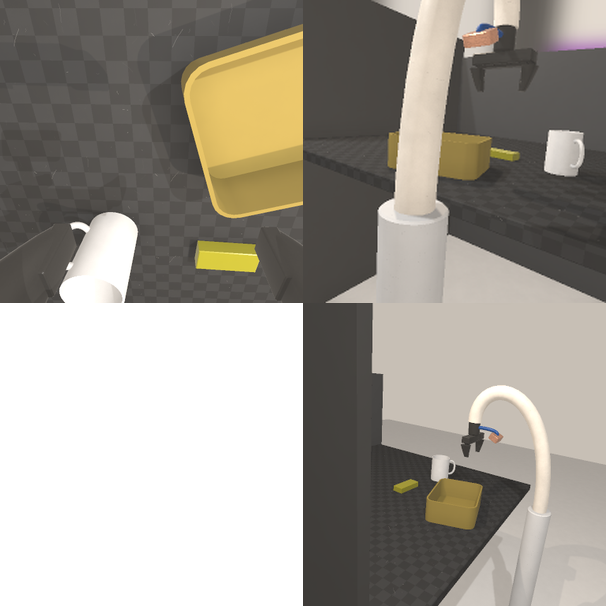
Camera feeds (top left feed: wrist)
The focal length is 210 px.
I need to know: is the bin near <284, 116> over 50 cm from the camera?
No
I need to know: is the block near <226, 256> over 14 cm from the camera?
Yes
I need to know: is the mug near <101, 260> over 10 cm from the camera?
Yes
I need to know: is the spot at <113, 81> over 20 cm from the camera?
Yes
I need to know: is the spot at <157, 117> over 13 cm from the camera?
Yes
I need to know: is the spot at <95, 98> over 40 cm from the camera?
No
